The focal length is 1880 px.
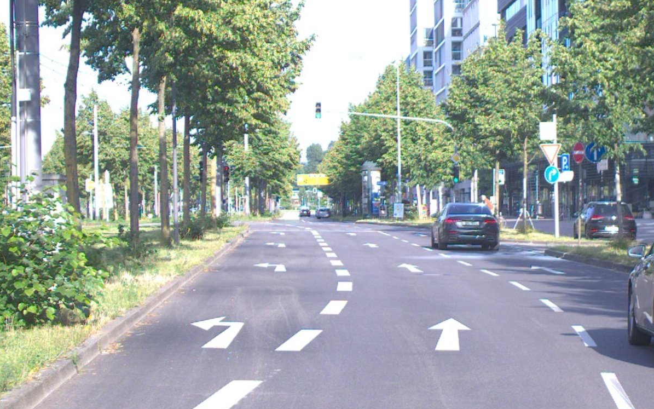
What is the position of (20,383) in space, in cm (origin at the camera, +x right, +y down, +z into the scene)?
(-218, 126, 1330)

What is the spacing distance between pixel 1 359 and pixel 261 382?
2216 millimetres

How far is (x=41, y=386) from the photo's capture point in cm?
1387

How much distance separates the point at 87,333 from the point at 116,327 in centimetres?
138

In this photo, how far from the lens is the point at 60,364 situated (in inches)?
603

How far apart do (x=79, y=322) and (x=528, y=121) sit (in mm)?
49690

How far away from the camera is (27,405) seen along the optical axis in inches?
495

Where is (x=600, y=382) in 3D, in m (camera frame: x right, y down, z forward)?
(2.35, 1.52, 16.08)

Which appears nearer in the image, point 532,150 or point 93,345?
point 93,345

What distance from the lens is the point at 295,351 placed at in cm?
1882

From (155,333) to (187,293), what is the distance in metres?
8.14

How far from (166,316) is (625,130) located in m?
27.3

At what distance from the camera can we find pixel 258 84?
1944 inches

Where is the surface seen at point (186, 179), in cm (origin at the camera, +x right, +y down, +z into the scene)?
(-370, -64, 4949)

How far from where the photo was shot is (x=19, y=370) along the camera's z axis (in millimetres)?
13359

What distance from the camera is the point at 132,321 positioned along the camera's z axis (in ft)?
69.1

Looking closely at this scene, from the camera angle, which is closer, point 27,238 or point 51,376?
point 51,376

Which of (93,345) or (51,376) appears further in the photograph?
(93,345)

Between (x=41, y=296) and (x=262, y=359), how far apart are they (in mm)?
2470

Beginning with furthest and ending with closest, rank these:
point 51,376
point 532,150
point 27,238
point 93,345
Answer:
point 532,150 > point 27,238 > point 93,345 > point 51,376

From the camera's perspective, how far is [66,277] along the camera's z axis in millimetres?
19229

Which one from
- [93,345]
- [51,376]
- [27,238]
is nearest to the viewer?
[51,376]

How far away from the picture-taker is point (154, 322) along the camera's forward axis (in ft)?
74.0
